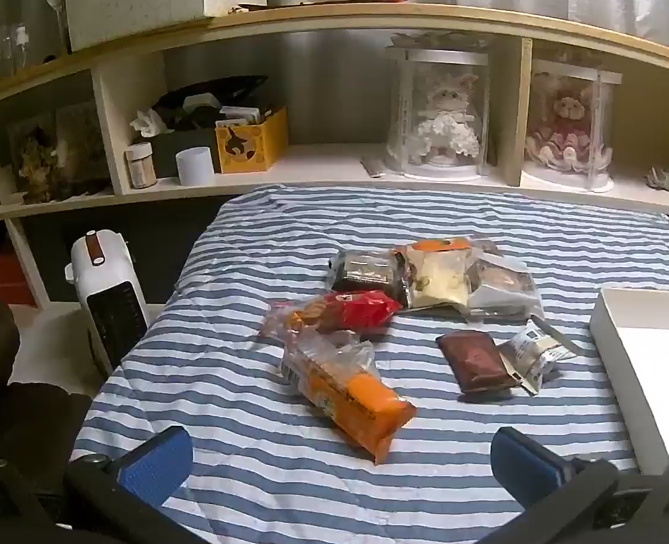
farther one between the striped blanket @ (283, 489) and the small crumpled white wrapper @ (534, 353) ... the small crumpled white wrapper
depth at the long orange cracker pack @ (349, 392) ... 0.322 meters
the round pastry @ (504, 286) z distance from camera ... 0.452 meters
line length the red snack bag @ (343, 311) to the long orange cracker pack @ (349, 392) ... 0.102 meters
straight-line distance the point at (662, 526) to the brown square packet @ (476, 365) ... 0.341 meters
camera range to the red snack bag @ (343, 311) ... 0.409 meters
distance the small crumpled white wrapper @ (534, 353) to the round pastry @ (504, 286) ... 0.089 meters
